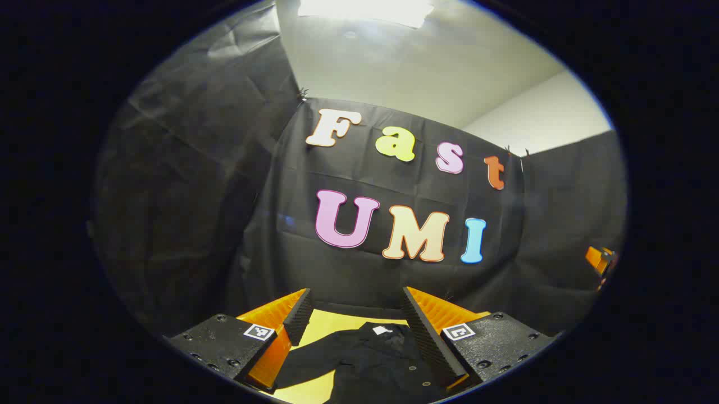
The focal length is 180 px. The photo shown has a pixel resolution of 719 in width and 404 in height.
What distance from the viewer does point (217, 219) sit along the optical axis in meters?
0.523

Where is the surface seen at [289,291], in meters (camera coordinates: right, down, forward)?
(-0.354, 0.506, 0.753)

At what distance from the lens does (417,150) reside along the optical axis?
938mm

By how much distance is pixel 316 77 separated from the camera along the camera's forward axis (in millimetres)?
1732

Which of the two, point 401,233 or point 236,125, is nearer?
point 236,125

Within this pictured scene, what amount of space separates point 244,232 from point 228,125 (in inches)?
22.19

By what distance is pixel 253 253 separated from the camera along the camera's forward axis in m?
0.742

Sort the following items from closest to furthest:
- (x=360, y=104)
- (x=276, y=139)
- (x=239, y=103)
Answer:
(x=239, y=103) < (x=276, y=139) < (x=360, y=104)

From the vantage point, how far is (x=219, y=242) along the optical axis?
1.802ft

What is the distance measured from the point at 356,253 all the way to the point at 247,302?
69.7 centimetres

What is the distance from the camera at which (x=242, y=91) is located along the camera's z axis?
0.426 metres

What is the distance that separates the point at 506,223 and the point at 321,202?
3.792 feet

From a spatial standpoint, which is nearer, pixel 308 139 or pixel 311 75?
pixel 308 139

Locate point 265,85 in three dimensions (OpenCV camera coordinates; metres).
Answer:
(-0.421, -0.610, 0.543)

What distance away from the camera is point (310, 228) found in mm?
826

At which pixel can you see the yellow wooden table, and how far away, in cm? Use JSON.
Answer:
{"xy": [325, 329], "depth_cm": 48.1}

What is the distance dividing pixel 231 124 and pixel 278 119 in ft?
1.350

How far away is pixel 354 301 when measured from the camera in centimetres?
75.7
